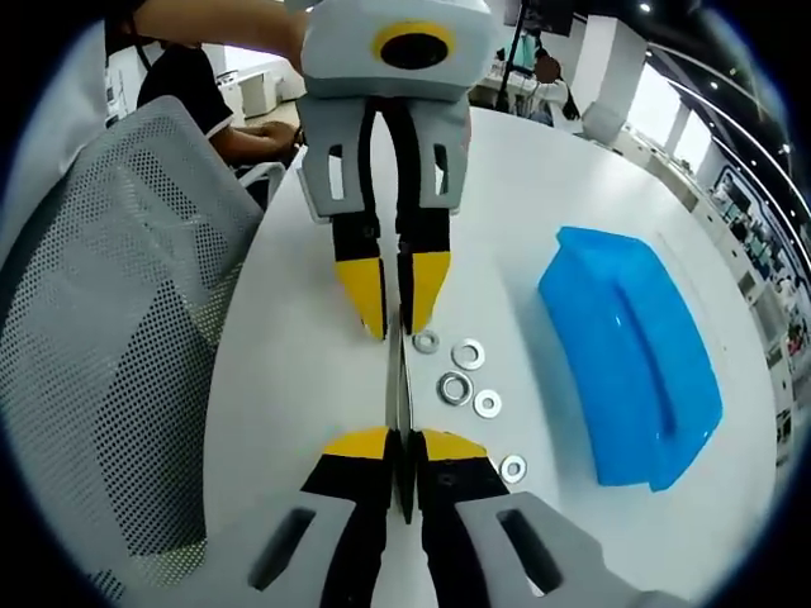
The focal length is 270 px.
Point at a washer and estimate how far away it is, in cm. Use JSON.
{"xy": [458, 354], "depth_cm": 14.9}
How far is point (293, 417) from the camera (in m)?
0.120
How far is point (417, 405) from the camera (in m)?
0.131
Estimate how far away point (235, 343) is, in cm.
13.8
